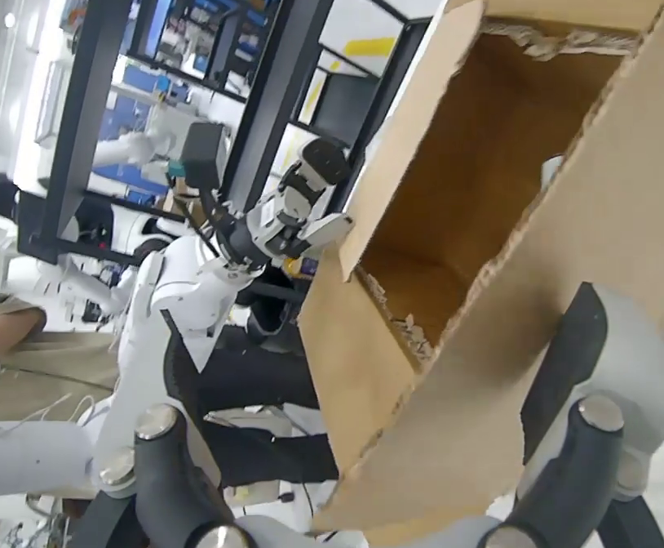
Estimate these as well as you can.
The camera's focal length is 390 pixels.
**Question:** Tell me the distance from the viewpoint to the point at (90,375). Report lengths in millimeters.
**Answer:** 830

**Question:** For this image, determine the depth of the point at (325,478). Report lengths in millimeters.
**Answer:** 1084

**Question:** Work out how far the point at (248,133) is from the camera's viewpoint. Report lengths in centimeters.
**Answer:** 100

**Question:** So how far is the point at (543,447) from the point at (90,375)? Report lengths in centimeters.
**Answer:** 93

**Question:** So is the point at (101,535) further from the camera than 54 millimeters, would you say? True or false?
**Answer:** True.

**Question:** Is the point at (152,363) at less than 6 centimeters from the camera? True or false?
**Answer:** False.

